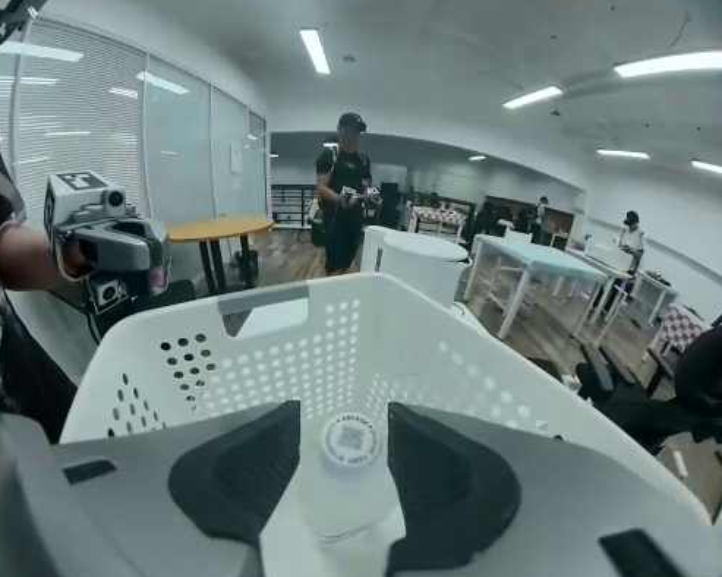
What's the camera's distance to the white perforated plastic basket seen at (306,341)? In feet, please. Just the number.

0.7

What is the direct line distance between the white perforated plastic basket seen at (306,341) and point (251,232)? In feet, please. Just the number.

5.2

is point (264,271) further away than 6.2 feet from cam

yes

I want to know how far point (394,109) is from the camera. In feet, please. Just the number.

12.5

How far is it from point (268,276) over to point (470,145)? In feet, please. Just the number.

15.6

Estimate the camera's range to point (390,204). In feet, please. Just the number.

14.9

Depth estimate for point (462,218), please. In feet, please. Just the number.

13.3

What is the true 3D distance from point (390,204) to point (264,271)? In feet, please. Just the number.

10.0

